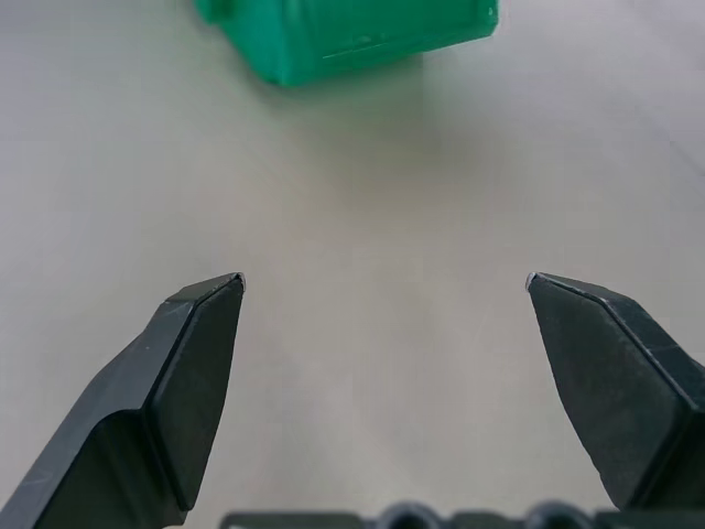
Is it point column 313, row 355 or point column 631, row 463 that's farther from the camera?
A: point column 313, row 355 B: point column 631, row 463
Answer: A
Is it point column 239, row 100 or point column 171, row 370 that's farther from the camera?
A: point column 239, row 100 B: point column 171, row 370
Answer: A
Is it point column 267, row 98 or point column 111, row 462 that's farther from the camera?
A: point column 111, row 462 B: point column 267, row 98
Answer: B
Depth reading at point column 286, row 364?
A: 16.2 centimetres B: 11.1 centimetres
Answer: B
